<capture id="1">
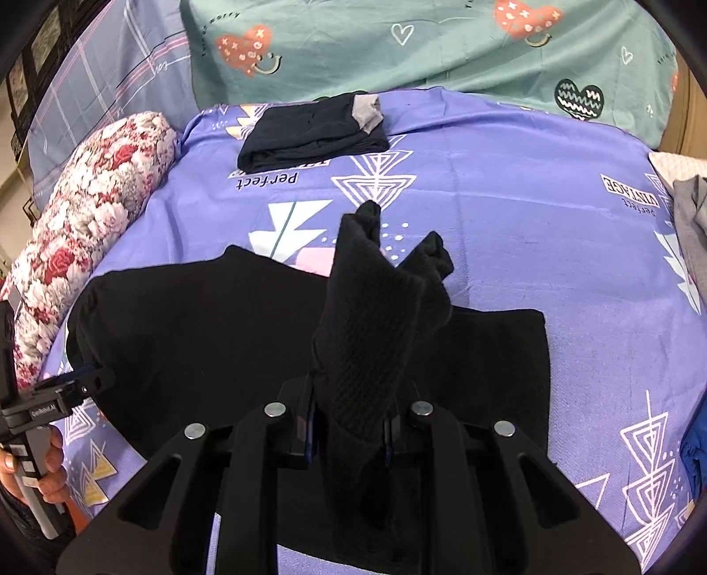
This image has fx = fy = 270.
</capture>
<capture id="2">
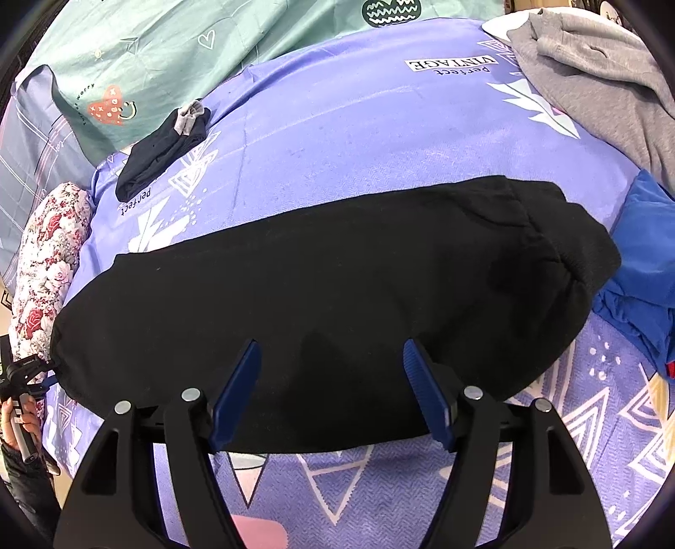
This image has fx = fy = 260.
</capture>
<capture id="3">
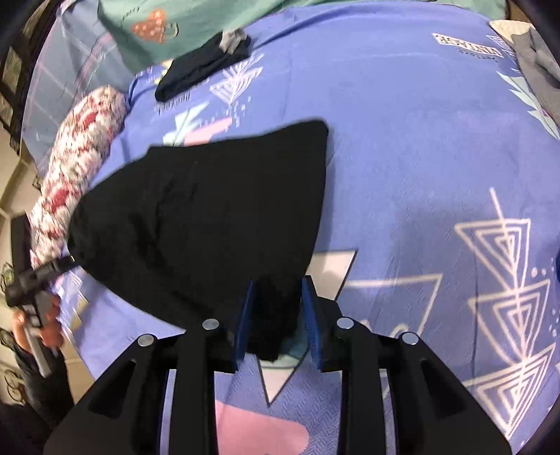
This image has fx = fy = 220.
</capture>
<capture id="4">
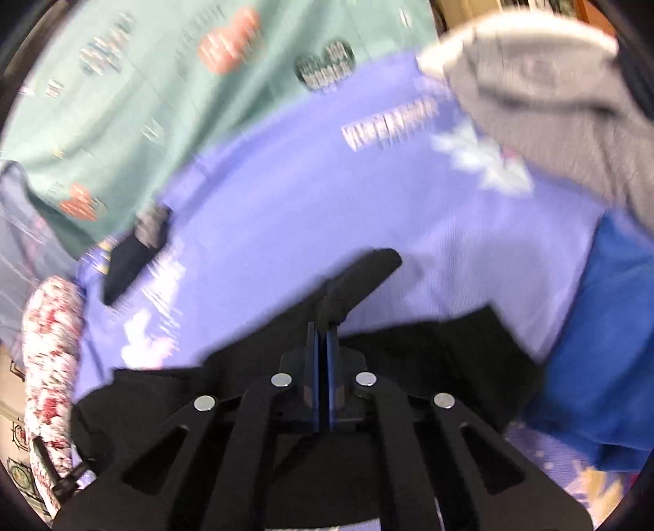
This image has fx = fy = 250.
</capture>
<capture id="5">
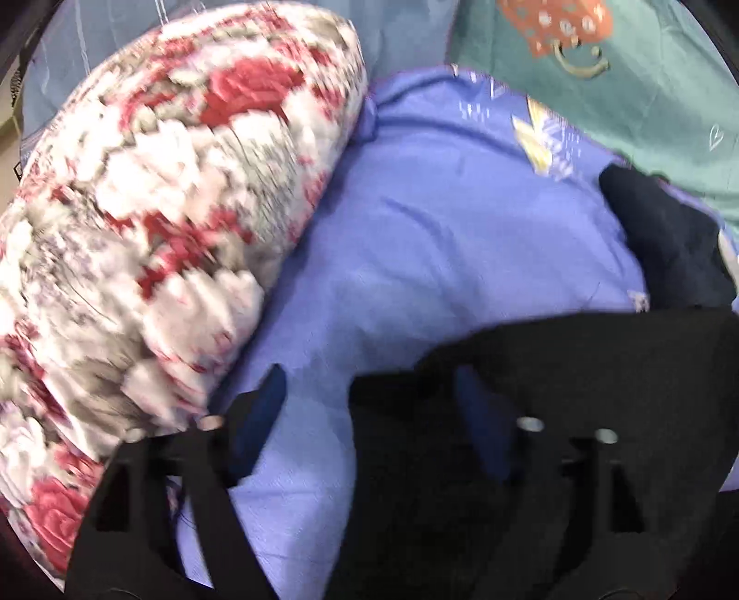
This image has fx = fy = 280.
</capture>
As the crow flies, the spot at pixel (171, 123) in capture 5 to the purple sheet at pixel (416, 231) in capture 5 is 18.6 cm.
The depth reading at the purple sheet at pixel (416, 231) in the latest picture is 21.1 cm.
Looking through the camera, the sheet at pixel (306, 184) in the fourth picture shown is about 33.7 cm away.
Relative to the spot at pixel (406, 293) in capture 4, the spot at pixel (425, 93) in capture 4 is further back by 15.2 cm.
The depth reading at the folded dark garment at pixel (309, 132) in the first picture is 34.5 cm.
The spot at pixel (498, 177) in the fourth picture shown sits 22.5 cm from the camera.
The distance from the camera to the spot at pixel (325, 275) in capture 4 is 24.6 cm.
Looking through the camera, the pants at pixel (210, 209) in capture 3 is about 19.1 cm away.
